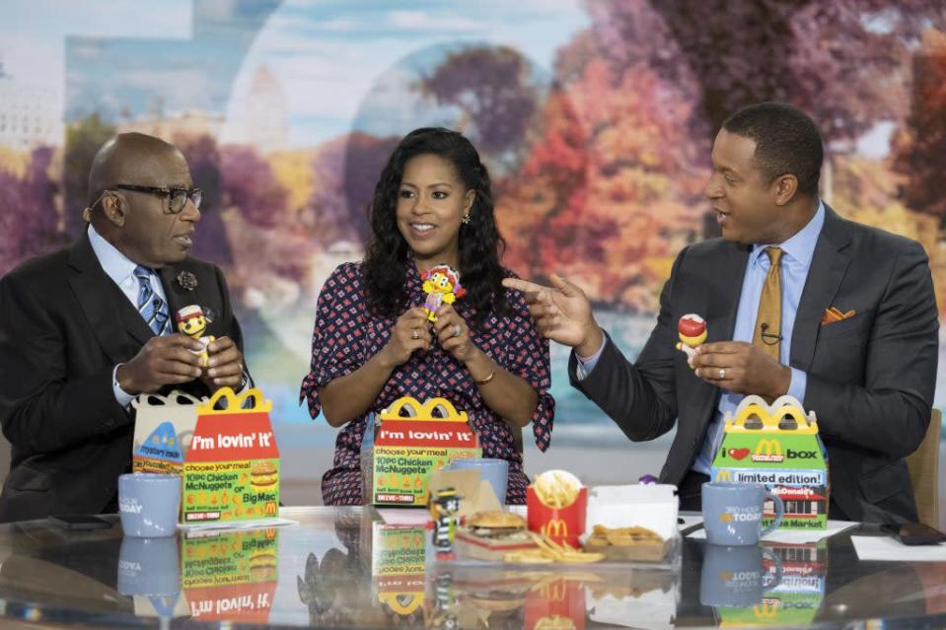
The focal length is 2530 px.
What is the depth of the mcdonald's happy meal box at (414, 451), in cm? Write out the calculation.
Opposite edges: (361, 451), (482, 451)
Physical size ≈ 24.5 cm
Size in the image = 482 − 361 = 121 px
Depth = focal length × physical size ÷ size in the image = 2530 × 24.5 ÷ 121 = 512.3 cm
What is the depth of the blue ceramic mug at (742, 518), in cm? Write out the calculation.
Opposite edges: (701, 513), (784, 513)
Physical size ≈ 13.8 cm
Size in the image = 784 − 701 = 83 px
Depth = focal length × physical size ÷ size in the image = 2530 × 13.8 ÷ 83 = 420.7 cm
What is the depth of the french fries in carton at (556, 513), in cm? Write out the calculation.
Opposite edges: (556, 469), (557, 544)
Physical size ≈ 11.7 cm
Size in the image = √((557 − 556)² + (544 − 469)²) = 75 px
Depth = focal length × physical size ÷ size in the image = 2530 × 11.7 ÷ 75 = 394.7 cm
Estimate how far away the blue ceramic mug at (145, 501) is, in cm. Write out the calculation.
Opposite edges: (149, 473), (149, 538)
Physical size ≈ 11.2 cm
Size in the image = 538 − 473 = 65 px
Depth = focal length × physical size ÷ size in the image = 2530 × 11.2 ÷ 65 = 435.9 cm
